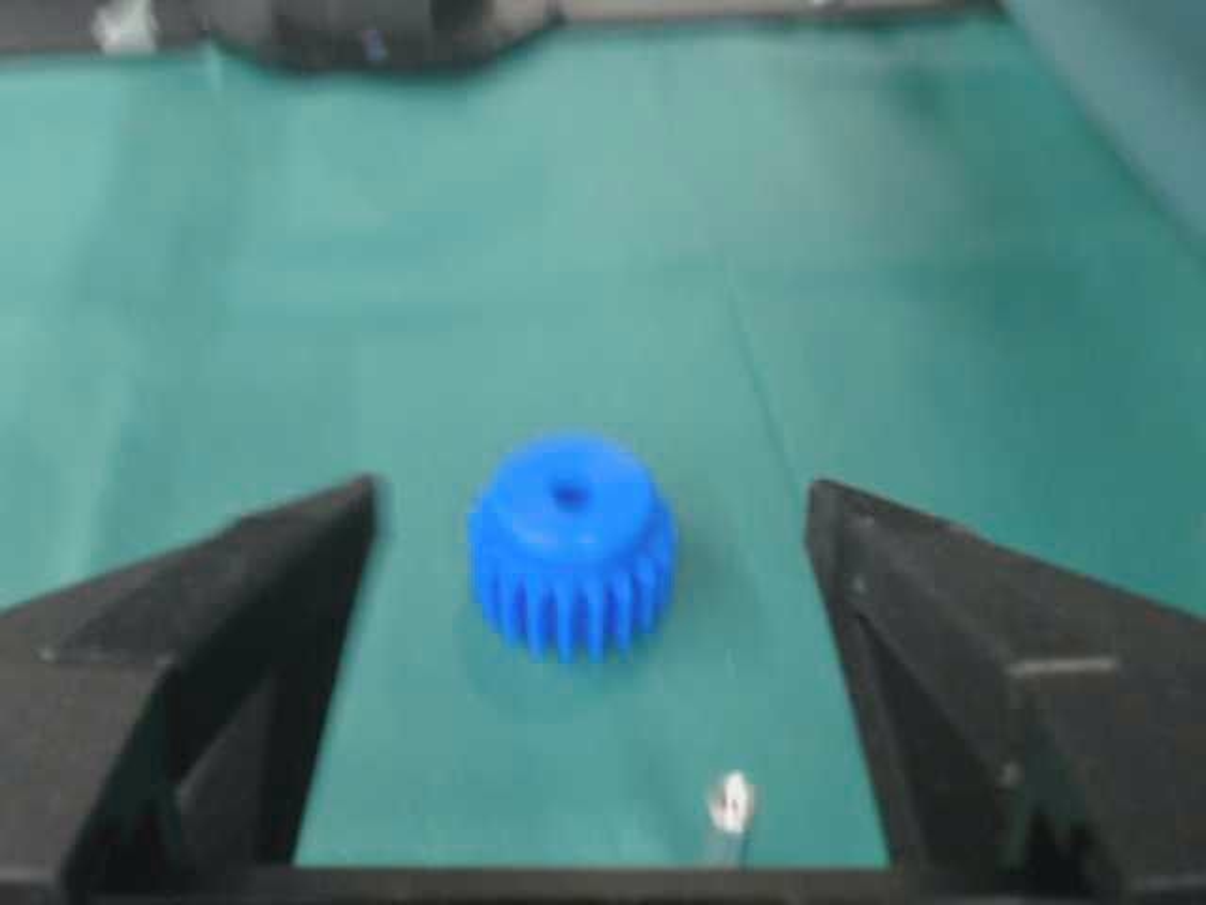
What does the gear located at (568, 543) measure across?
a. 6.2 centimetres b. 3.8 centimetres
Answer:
a. 6.2 centimetres
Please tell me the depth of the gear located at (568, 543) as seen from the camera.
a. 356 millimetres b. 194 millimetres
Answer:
a. 356 millimetres
